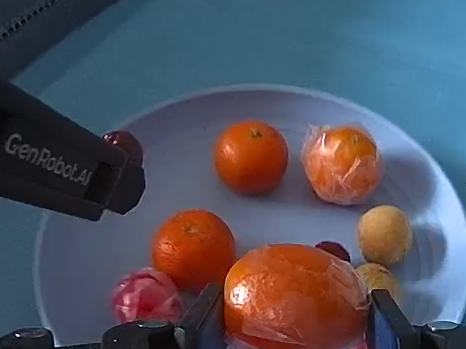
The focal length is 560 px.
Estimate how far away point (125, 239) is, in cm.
24.6
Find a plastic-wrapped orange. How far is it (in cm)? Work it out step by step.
Position in the image: (297, 303)
Opposite edges: (224, 303), (369, 303)
Apparent span = 369 - 224 = 145 px
Physical span ≈ 3.4 cm
Depth = focal length * physical span / apparent span = 560 * 3.4 / 145 = 13.1 cm
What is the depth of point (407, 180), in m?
0.264
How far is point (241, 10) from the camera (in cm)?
38.8
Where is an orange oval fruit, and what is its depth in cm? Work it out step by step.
Position in the image: (248, 153)
Opposite edges: (214, 157), (288, 157)
Apparent span = 288 - 214 = 74 px
Physical span ≈ 3.6 cm
Depth = focal length * physical span / apparent span = 560 * 3.6 / 74 = 27.2 cm
